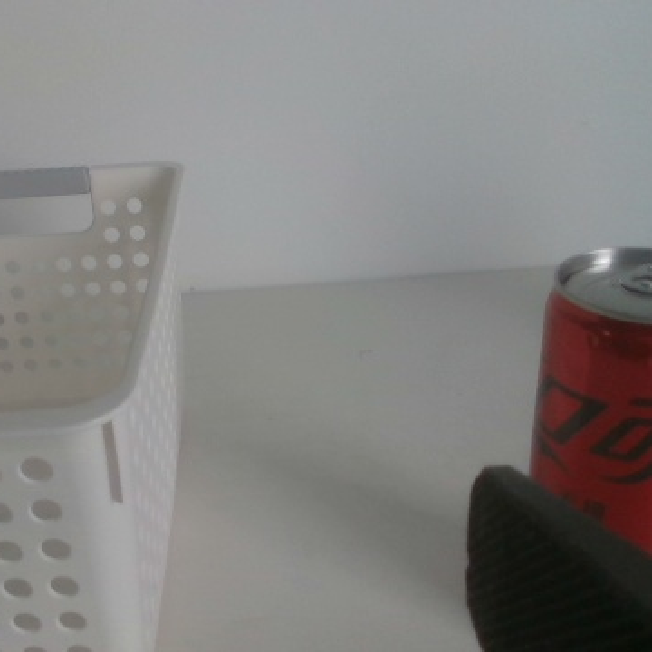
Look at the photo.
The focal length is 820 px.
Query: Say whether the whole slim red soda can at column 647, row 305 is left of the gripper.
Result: No.
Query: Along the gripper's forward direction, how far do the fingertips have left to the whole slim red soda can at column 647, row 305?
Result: 11.9 cm.
